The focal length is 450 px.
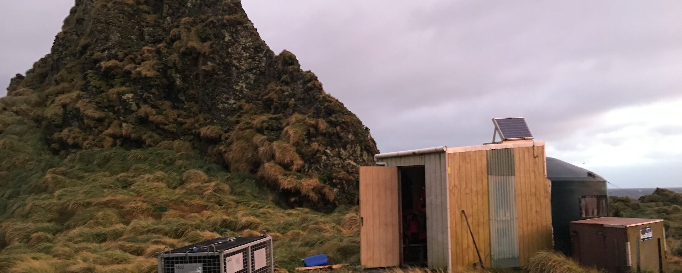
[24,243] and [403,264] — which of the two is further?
[24,243]

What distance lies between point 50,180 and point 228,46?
402 inches

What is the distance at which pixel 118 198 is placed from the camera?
15.2 meters

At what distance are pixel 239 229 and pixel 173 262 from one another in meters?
8.10

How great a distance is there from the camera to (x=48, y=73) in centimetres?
2739

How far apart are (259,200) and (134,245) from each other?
278 inches

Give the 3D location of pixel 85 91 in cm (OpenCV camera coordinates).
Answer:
(-1320, -234, 2331)

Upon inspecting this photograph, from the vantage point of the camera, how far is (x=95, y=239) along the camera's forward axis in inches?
476

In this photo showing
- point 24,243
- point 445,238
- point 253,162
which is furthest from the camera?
point 253,162

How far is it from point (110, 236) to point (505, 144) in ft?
34.2

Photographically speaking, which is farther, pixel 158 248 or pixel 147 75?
pixel 147 75

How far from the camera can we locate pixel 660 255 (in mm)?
8594

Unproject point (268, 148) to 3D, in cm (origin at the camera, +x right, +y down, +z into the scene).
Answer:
(-305, 52, 1895)

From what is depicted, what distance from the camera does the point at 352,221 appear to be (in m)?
14.4

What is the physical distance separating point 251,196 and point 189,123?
7.06 metres

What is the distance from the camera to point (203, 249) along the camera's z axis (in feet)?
18.2

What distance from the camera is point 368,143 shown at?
1995 centimetres

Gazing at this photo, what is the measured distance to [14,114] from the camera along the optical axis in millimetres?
24109

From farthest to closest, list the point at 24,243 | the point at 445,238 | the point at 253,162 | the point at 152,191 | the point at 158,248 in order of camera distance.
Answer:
the point at 253,162, the point at 152,191, the point at 24,243, the point at 158,248, the point at 445,238

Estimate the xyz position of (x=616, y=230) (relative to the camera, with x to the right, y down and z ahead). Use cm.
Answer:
(498, 171, 815)

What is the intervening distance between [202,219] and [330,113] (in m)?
7.66

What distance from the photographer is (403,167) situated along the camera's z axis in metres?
11.2

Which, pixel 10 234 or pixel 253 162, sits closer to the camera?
pixel 10 234
